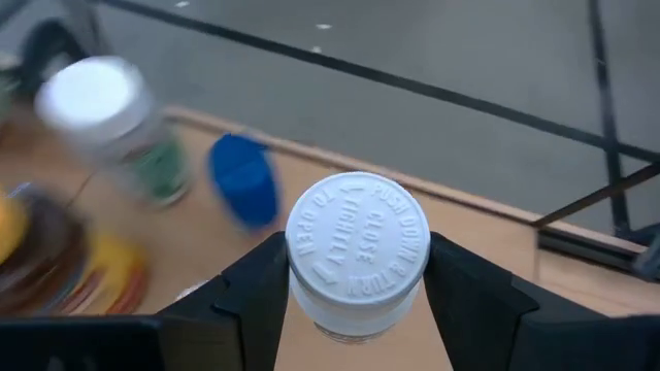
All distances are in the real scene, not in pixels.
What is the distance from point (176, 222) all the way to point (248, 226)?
92 mm

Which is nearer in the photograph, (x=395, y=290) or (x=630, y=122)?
(x=395, y=290)

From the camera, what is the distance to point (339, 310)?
9.8 centimetres

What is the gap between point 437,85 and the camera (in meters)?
1.64

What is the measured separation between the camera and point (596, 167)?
1.53 meters

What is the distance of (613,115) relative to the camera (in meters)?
1.69

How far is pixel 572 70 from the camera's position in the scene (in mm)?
1799

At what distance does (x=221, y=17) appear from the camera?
1.67m

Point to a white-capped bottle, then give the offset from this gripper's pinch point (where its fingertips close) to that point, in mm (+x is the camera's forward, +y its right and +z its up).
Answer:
[357,245], offset (-12, -2, 2)

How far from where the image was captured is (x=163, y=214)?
0.29 metres

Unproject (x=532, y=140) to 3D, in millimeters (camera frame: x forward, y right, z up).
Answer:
(1557, 957, 218)

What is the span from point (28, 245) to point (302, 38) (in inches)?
66.84

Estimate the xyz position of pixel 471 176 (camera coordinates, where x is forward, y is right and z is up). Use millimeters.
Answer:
(1427, 613, 45)

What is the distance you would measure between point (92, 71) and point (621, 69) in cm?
248.5

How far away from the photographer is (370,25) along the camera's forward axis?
1.76 m

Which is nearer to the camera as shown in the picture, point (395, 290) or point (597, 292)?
point (395, 290)

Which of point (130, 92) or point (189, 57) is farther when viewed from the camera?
point (189, 57)

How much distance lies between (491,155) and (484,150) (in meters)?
0.04
